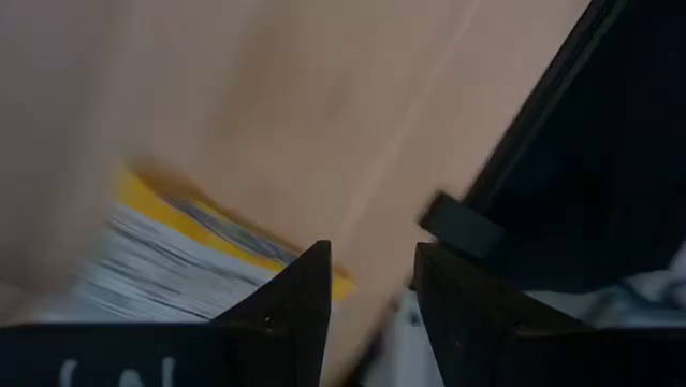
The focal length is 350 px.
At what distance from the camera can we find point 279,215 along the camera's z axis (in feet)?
0.66

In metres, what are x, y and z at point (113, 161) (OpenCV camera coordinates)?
(-0.109, -0.015, 0.164)

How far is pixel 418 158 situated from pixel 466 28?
0.241ft

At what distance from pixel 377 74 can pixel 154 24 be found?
0.10 metres

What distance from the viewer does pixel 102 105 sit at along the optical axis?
0.504ft

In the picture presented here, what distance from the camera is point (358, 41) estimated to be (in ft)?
0.56

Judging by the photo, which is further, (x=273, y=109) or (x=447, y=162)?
(x=447, y=162)

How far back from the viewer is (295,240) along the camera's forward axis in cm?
21.0

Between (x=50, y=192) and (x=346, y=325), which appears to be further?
(x=346, y=325)

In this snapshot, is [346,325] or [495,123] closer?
[495,123]

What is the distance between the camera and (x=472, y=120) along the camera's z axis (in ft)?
0.68

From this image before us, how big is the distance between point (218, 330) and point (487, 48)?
202 mm

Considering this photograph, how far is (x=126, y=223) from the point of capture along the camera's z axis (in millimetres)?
178

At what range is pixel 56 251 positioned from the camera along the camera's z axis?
175 mm

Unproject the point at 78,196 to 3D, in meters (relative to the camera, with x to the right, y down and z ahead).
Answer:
(-0.128, 0.001, 0.167)

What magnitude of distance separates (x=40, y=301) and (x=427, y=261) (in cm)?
21.1

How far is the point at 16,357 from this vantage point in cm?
3.4

